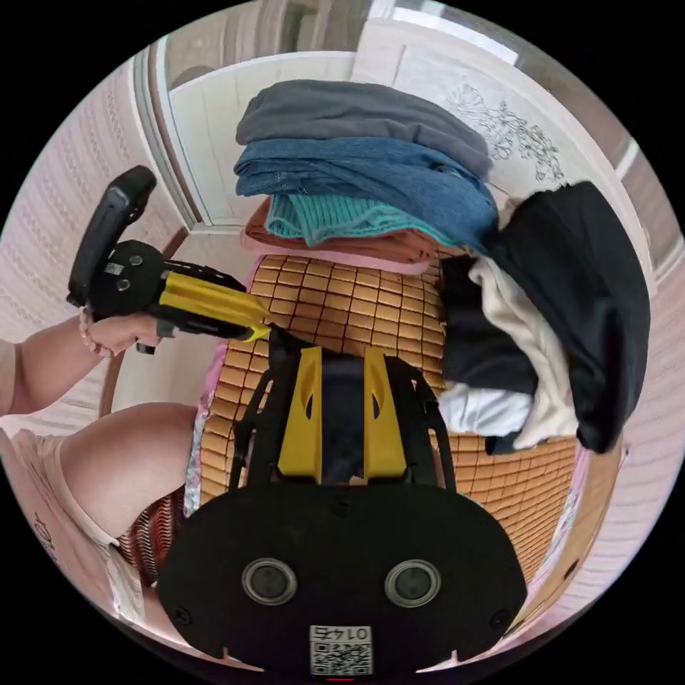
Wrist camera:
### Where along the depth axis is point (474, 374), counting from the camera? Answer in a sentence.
Seen from the camera, point (474, 374) lies at a depth of 0.146 m.

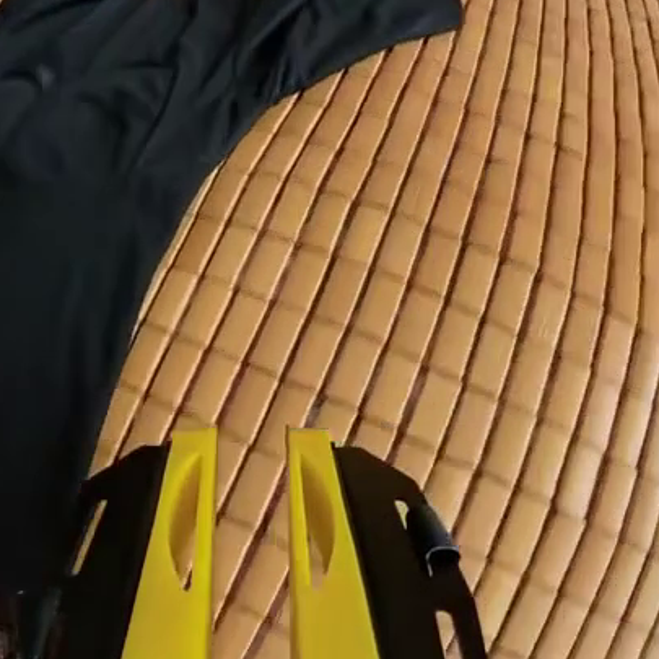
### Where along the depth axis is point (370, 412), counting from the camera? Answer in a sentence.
Seen from the camera, point (370, 412) lies at a depth of 0.205 m.

